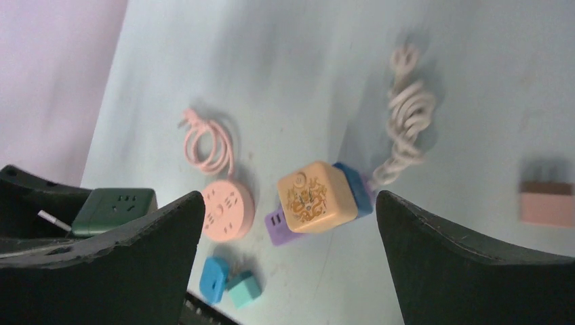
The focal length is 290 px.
If the two objects were slid sideways until they lined up along the camera's line of sight, which would block the other from view, the beige plug cube at pixel (316, 196) or the pink round socket? -> the beige plug cube
With focus locked on the small round button at pixel (300, 176), does the pink round socket sit behind the focus or in front of the focus? -> behind the focus
